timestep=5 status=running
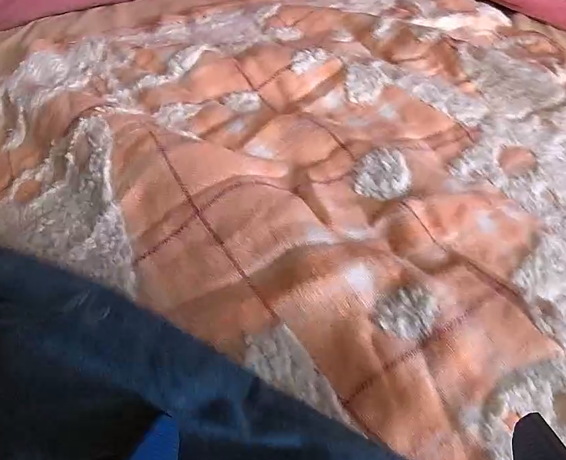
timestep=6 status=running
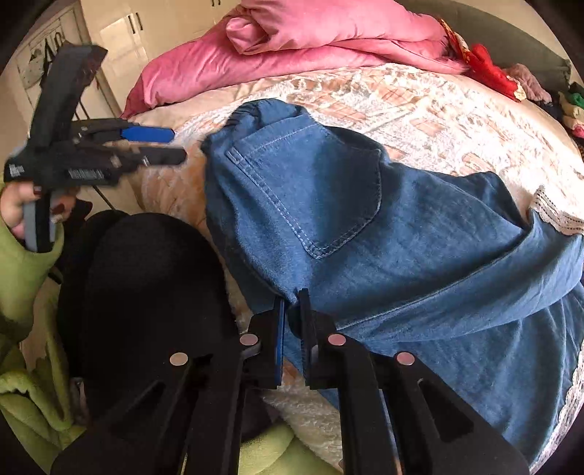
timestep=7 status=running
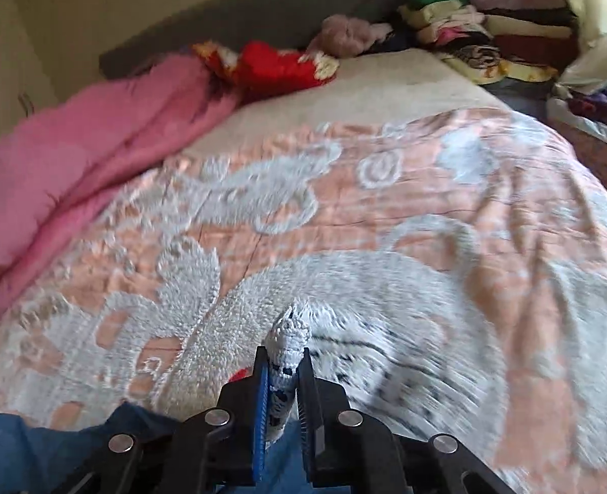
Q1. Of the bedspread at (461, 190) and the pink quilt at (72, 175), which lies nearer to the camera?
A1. bedspread

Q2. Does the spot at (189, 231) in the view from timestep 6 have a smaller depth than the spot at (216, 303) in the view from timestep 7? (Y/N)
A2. Y

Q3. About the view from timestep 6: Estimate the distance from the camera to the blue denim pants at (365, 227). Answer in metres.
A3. 0.136

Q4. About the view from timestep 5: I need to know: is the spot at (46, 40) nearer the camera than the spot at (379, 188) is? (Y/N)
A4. N

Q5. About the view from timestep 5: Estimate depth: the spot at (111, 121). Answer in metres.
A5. 0.163

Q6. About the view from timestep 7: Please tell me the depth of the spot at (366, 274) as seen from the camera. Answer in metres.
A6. 0.272

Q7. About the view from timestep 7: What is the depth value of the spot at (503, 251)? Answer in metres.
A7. 0.247

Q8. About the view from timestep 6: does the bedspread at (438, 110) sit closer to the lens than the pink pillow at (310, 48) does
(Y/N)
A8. Y

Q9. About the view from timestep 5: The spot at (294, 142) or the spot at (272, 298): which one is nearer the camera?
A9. spot at (272, 298)

